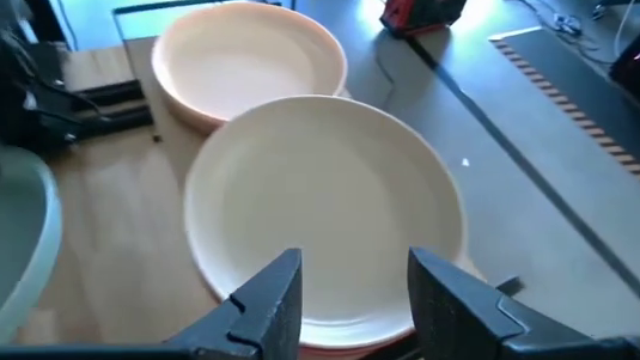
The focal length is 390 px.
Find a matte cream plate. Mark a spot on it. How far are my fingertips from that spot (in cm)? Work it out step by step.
Where the fingertips would meet: pixel (359, 264), depth ≈ 10.9 cm
Matte cream plate: pixel (325, 209), depth ≈ 30.0 cm
Forward = object depth - fingertip depth = 30.0 - 10.9 = 19.1 cm
Right of the fingertips ≈ -0.7 cm
Down from the fingertips ≈ -1.0 cm
Total distance = sqrt(forward^2 + right^2 + down^2) = sqrt(19.1^2 + (-0.7)^2 + (-1.0)^2) = 19.1 cm
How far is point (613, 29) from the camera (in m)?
2.75
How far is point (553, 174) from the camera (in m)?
1.85
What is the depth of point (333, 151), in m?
0.32
